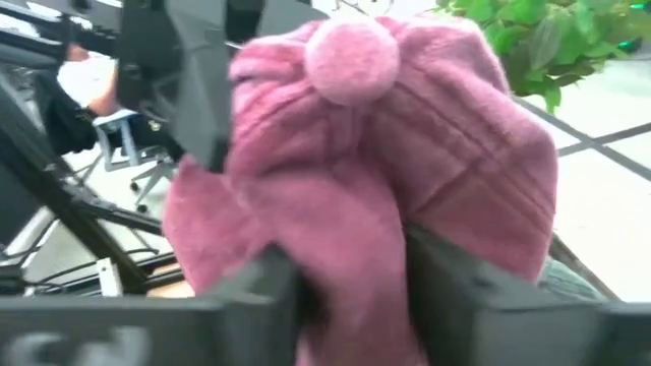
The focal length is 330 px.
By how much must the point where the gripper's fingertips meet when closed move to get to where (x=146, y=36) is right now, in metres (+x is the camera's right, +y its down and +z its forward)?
(-0.075, -0.071, 0.010)

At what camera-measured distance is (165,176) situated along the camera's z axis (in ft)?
8.364

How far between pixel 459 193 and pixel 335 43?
0.049m

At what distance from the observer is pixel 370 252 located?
0.076 metres

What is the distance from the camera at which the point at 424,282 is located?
0.281ft

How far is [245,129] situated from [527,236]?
0.080 m

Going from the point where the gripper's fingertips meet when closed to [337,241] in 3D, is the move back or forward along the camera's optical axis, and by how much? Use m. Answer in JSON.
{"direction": "back", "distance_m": 0.033}

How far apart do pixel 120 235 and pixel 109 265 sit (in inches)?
2.29

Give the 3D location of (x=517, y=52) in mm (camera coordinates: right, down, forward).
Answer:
(185, -123, 313)

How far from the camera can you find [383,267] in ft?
0.252

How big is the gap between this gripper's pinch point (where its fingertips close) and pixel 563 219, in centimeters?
183.1

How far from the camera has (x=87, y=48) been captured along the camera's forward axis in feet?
0.442

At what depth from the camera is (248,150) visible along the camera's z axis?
0.252 ft

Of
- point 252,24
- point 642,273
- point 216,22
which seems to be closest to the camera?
point 216,22

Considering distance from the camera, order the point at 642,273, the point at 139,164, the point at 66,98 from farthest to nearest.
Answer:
the point at 139,164, the point at 66,98, the point at 642,273

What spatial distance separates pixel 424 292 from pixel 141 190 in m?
2.758

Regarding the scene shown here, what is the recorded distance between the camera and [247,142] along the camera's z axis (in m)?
0.077

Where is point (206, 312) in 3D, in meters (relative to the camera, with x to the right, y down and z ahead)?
(-0.013, 0.014, 0.036)

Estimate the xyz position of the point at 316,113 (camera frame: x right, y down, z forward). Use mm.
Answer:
(-2, -16, 77)

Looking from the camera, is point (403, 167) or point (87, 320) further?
point (403, 167)

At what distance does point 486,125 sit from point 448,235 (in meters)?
0.030

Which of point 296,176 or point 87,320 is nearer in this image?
point 87,320

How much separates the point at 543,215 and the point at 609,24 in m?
0.329

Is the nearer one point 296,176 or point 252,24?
point 296,176

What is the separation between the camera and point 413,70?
0.080 m

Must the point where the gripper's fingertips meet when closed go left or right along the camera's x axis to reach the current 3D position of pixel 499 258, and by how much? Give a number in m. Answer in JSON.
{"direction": "right", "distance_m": 0.038}

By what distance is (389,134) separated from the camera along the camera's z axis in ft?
0.271
